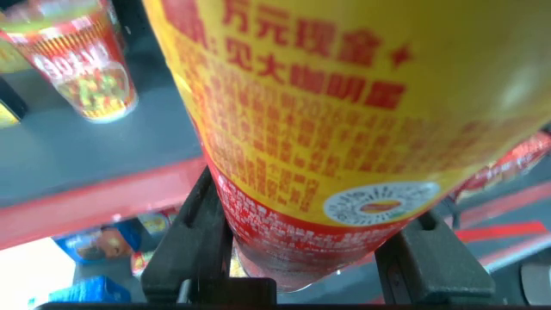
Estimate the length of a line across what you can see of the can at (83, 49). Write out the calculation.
Physical size ~ 8.1 cm
Edge pixels: (51, 82), (111, 22)
Size in pixels = sqrt((111 - 51)**2 + (82 - 22)**2) = 85 px
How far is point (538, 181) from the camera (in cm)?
72.1
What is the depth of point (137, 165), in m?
0.274
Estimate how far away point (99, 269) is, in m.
0.604
